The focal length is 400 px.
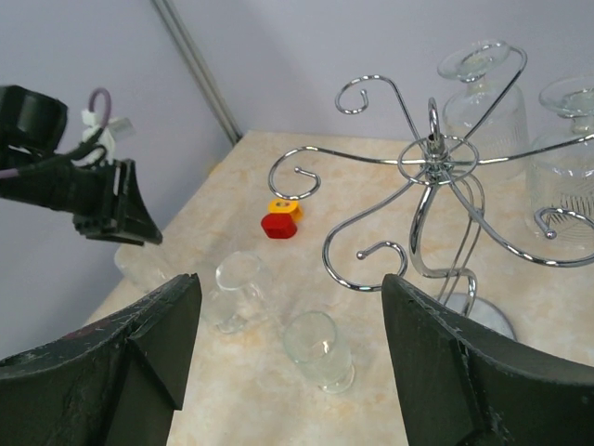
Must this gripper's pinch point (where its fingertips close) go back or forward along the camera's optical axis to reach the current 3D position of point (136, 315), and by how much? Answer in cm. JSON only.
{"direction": "back", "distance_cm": 4.9}

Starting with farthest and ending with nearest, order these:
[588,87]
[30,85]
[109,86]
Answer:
[109,86] → [30,85] → [588,87]

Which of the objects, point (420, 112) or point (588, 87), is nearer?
point (588, 87)

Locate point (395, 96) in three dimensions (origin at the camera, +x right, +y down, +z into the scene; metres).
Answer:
(0.187, -0.240, 0.760)

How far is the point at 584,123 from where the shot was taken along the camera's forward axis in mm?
262

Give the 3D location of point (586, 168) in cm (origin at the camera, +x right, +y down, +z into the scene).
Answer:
(19.8, -3.7, 27.2)

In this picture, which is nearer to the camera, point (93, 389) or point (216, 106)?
point (93, 389)

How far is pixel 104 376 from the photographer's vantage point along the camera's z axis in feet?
0.25

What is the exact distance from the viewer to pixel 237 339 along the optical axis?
25.17 inches

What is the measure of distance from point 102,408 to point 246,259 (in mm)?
430

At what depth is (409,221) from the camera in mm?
680

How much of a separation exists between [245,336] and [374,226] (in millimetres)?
286

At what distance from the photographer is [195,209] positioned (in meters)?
0.91

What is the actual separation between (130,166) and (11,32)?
0.38m

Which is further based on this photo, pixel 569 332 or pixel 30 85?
pixel 30 85

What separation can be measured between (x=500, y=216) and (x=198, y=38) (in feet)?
2.38

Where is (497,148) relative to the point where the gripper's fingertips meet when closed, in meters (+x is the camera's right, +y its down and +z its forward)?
(0.185, -0.089, 0.211)

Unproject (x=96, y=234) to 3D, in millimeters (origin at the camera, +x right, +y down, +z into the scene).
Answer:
(-253, 15, 504)

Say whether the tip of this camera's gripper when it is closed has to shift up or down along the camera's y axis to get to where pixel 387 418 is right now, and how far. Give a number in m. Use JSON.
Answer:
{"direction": "down", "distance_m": 0.218}

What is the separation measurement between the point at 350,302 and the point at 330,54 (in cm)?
46.6

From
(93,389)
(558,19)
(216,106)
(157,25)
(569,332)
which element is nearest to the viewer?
(93,389)

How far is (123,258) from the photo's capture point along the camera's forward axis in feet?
1.97

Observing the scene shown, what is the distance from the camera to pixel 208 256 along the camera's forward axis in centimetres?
79.3

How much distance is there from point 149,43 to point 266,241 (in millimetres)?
499

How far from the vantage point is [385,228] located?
0.69 meters

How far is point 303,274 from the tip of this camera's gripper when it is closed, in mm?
537

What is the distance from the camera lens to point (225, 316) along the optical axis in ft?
2.05
